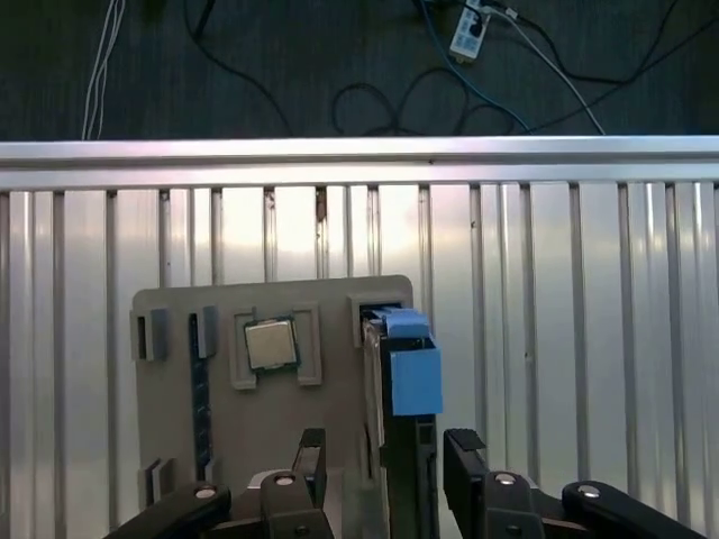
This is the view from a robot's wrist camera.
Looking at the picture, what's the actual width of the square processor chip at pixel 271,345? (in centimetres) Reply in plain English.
The square processor chip at pixel 271,345 is roughly 3 centimetres across.
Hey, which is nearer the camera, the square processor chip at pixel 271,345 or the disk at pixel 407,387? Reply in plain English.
Between the square processor chip at pixel 271,345 and the disk at pixel 407,387, the one closer to the camera is the disk.
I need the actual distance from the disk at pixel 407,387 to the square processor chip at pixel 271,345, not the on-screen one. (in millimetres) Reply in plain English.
Straight-line distance, the disk at pixel 407,387 to the square processor chip at pixel 271,345: 159 millimetres.
